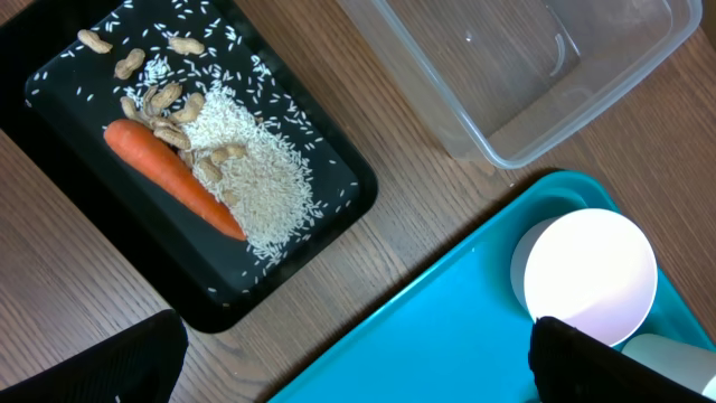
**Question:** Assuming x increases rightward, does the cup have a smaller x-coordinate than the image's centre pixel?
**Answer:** no

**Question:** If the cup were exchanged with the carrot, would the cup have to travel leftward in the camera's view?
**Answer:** yes

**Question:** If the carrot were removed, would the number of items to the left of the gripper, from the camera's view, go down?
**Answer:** yes

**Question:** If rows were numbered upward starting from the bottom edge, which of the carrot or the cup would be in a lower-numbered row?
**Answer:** the cup

